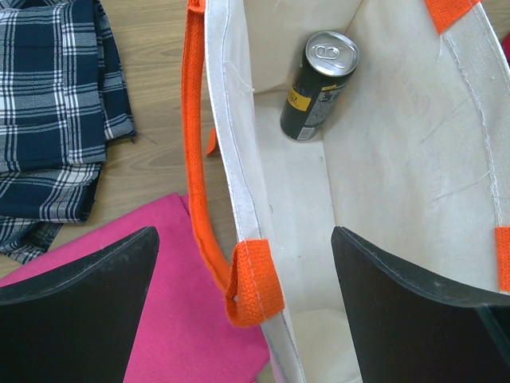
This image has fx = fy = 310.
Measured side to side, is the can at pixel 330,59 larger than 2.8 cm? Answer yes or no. Yes
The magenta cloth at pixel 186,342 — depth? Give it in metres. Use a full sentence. From the viewpoint of this photo, the magenta cloth at pixel 186,342 is 0.34 m away.
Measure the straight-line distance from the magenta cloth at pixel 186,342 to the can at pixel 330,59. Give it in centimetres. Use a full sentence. Going straight from the magenta cloth at pixel 186,342 to the can at pixel 330,59 covers 33 cm.
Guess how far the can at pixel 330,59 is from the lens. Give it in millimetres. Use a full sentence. Along the camera's viewing axis, the can at pixel 330,59 is 308 mm out.
